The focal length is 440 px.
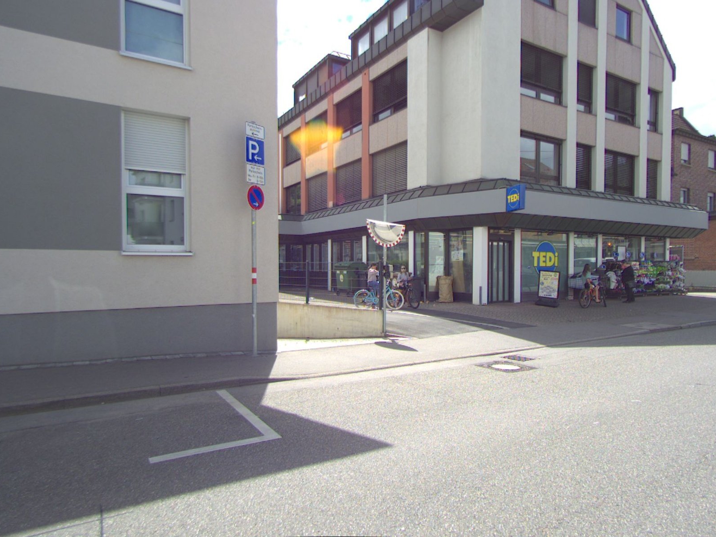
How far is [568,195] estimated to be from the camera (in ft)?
51.4

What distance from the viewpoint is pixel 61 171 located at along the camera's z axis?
243 inches

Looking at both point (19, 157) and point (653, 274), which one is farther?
point (653, 274)

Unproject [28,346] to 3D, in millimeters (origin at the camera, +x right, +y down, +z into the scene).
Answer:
(-4636, 1051, 6015)

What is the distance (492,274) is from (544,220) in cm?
256

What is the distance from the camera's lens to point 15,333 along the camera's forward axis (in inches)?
234

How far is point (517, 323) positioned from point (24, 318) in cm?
1013

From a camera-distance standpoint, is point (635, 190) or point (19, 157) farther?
point (635, 190)

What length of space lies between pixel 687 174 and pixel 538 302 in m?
24.4

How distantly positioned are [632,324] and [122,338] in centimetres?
1185

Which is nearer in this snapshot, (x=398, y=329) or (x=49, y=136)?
(x=49, y=136)

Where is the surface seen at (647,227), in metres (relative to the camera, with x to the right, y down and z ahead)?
(12.17, -1.65, 19.06)

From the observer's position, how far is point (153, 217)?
282 inches

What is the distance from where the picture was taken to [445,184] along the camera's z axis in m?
15.4

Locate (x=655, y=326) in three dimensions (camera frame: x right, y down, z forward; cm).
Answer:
(775, 146, 1177)

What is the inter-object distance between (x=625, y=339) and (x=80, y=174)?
1067 centimetres

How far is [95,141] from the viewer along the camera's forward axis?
638 cm

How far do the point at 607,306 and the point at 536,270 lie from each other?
8.02 feet

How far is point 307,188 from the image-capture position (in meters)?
24.6

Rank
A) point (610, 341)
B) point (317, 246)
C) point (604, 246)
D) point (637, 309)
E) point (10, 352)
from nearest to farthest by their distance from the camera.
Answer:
point (10, 352) → point (610, 341) → point (637, 309) → point (604, 246) → point (317, 246)

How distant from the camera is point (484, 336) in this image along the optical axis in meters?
9.58

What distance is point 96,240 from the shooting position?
6.43m

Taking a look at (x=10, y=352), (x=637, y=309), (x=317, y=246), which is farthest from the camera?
(x=317, y=246)
